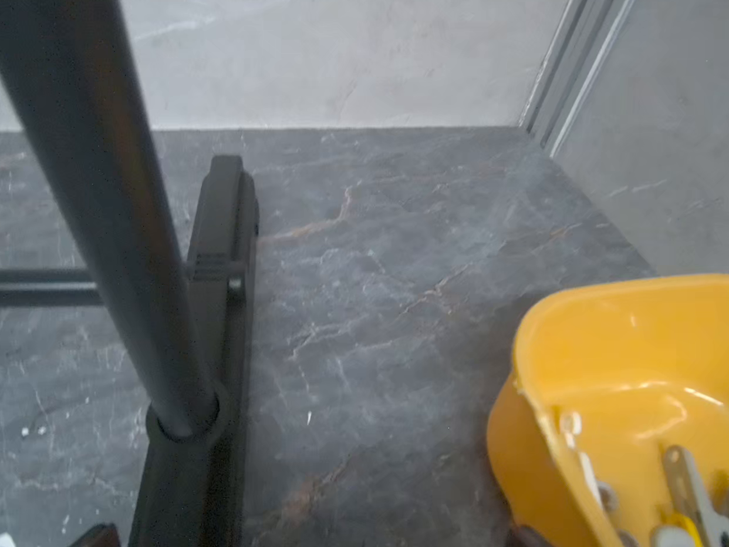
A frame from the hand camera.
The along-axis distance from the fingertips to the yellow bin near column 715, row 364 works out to 11.0 cm.
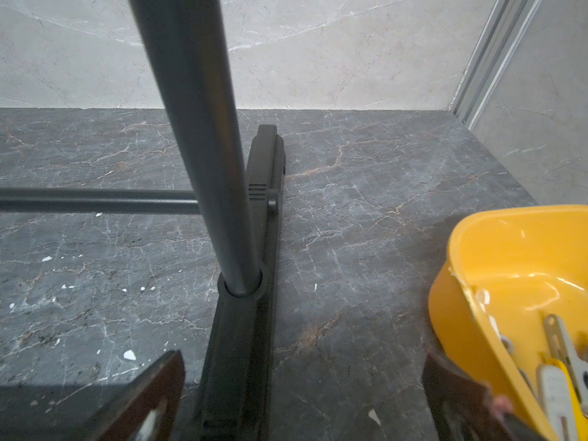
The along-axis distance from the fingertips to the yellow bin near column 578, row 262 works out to 9.9 cm.
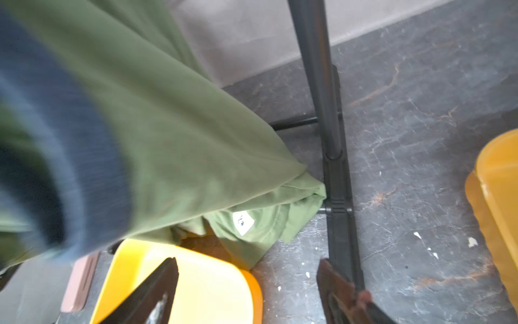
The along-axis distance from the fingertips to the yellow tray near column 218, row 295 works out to 12.7 cm.
